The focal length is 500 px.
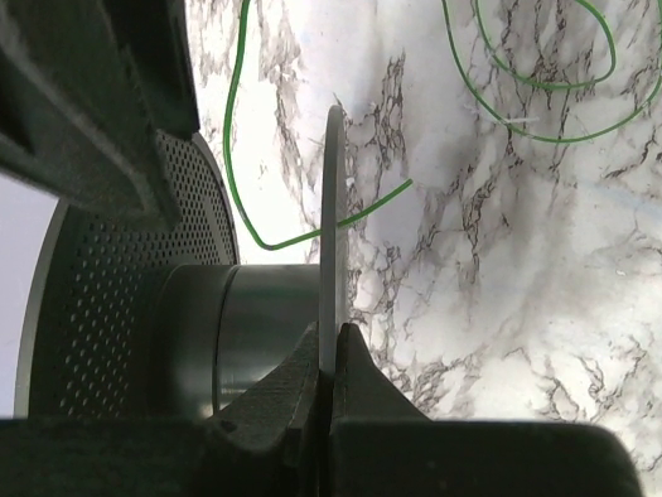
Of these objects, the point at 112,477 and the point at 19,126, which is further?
the point at 19,126

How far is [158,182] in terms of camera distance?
0.366 ft

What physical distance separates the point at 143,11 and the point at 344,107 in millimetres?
227

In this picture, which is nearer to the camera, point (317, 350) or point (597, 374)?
point (317, 350)

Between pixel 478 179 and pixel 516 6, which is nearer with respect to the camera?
pixel 516 6

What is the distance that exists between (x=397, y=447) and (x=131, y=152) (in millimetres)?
84

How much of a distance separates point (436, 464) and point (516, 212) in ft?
0.884

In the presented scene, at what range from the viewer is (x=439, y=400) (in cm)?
36.2

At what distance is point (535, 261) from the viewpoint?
280 mm

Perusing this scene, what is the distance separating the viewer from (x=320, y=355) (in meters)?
0.110

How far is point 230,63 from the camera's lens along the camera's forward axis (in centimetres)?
38.5

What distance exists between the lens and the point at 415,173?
313 millimetres

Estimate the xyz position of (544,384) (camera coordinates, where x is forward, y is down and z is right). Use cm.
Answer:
(30.2, 8.6, 13.5)

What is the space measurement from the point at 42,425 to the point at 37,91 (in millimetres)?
69

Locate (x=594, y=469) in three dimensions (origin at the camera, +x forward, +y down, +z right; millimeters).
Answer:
(30, 14, 17)

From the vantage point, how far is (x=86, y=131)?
9.2cm

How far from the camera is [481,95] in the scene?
10.66 inches
